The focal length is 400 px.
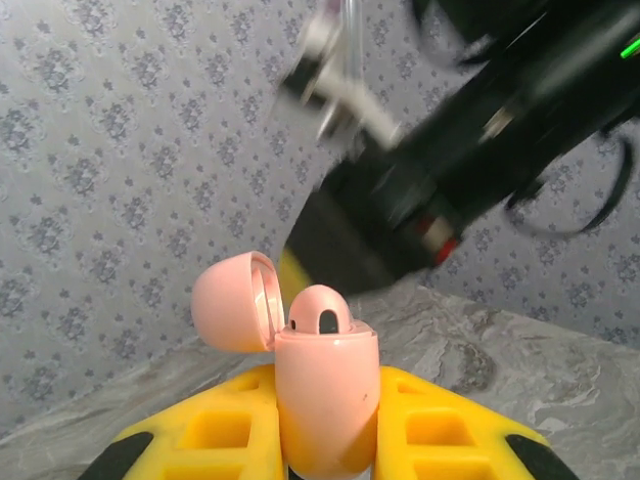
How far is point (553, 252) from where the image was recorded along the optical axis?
0.688m

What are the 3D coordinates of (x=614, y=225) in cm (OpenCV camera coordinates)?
(46.0, -2.2, 61.6)

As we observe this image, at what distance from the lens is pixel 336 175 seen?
189 mm

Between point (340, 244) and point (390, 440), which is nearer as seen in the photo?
point (390, 440)

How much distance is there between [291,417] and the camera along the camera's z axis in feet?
0.227

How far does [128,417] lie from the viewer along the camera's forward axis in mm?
514

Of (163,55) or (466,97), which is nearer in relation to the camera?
(466,97)

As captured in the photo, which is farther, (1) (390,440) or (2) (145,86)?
(2) (145,86)

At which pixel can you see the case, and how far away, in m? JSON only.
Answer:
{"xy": [327, 410], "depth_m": 0.067}

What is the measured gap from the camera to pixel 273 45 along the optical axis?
0.717m

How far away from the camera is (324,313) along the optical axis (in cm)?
7.4

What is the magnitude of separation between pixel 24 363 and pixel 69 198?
223mm

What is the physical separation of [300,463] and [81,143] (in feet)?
1.877

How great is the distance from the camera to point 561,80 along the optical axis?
16.2 cm

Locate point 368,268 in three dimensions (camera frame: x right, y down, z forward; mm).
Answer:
(22, 13, 183)

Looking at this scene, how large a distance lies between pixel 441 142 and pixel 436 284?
0.732 m

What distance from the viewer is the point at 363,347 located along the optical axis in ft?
0.233

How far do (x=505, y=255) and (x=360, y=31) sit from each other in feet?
1.749
